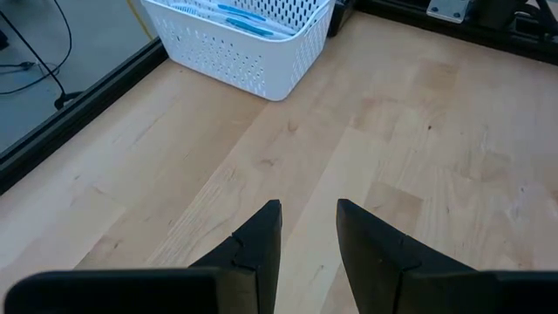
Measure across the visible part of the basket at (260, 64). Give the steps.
Actual span: about 18.8 cm
Edge pixels: (166, 50), (321, 50)
Apparent span = 321 - 166 = 155 px
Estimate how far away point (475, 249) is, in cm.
23.4
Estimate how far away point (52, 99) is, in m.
1.449
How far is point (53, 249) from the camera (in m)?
0.234
